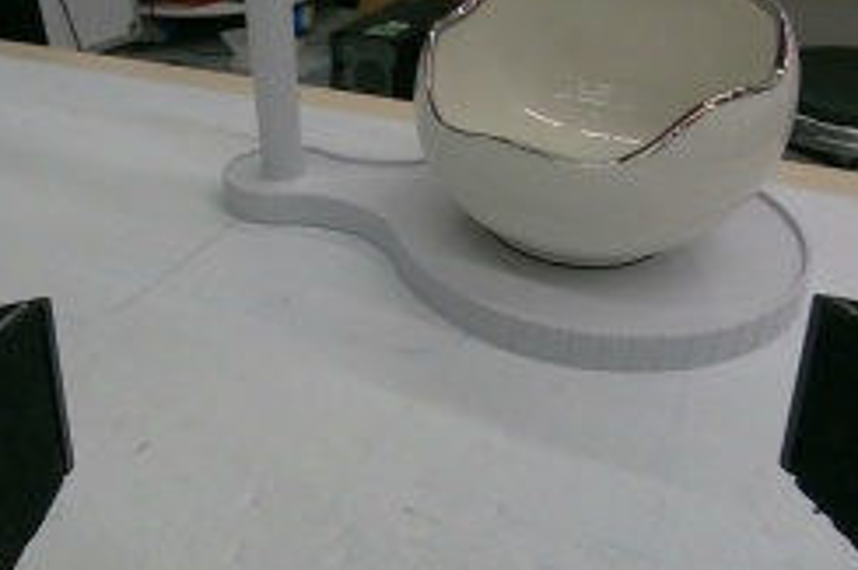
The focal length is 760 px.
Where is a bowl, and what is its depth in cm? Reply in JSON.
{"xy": [607, 103], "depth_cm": 30.3}
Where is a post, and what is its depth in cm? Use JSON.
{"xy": [267, 19], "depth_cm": 31.9}
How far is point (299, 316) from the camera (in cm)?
29.2
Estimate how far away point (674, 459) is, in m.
0.23
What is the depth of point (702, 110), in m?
0.23
